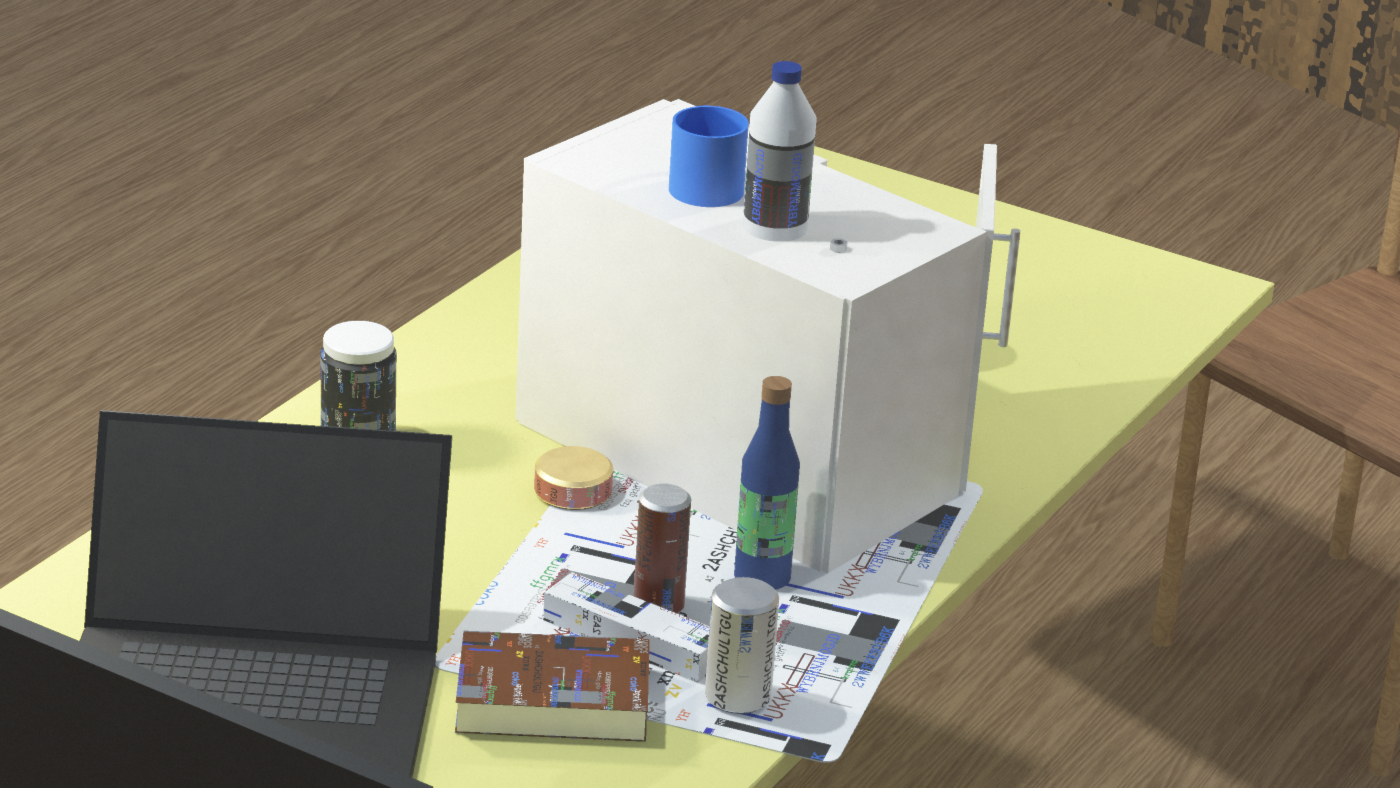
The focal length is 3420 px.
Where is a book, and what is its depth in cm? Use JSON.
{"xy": [553, 686], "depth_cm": 331.5}
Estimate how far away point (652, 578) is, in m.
3.470
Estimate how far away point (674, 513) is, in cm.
343.3
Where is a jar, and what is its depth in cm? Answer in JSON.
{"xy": [358, 377], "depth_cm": 367.4}
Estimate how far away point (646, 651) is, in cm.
337.7
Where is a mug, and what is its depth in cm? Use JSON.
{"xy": [708, 156], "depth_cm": 357.4}
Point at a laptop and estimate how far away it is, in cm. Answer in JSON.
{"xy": [275, 569], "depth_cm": 340.2}
